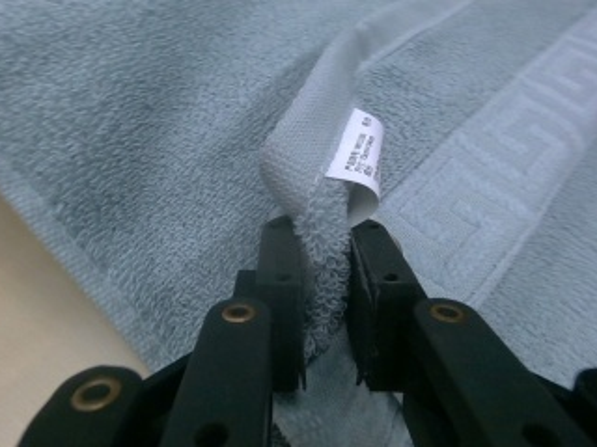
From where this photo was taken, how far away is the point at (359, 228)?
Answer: About 9.8 cm.
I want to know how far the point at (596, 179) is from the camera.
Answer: The camera is 16.8 cm from the point at (596, 179).
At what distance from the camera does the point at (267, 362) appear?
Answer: I'd estimate 5.9 cm.
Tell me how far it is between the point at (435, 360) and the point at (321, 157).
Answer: I'd say 5.7 cm.
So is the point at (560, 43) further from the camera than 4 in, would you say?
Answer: yes
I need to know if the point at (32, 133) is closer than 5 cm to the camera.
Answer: no
